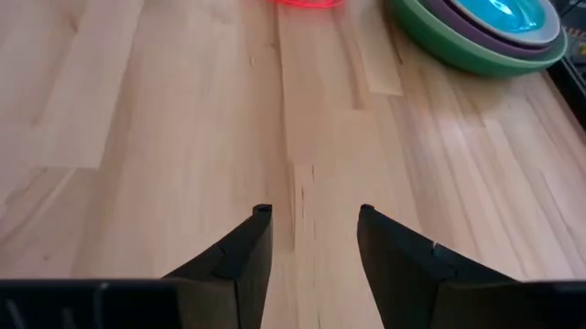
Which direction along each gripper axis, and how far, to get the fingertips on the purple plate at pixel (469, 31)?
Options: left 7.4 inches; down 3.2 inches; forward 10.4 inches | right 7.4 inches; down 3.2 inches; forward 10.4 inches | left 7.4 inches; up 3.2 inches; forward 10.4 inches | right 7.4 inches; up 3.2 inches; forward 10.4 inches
right 7.4 inches; up 3.2 inches; forward 10.4 inches

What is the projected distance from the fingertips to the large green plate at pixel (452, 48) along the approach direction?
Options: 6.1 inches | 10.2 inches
10.2 inches

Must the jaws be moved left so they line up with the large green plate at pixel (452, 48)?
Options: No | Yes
No

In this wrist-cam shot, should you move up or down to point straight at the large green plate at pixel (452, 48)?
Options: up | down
up

